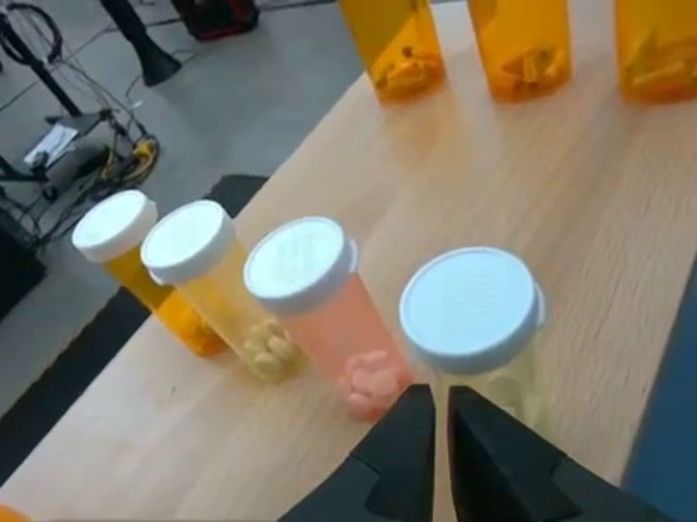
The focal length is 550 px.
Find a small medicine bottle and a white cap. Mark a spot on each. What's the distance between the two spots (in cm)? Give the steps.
Small medicine bottle: at (193, 253), depth ≈ 14.6 cm
White cap: at (471, 299), depth ≈ 10.4 cm
Difference in the image plane ≈ 6.9 cm
Depth difference = 14.6 - 10.4 = 4.2 cm
Distance = sqrt(difference in the image plane^2 + depth difference^2) = sqrt(6.9^2 + 4.2^2) = 8.1 cm
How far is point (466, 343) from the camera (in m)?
0.10
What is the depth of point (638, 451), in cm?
14.5
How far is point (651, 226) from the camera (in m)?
0.18
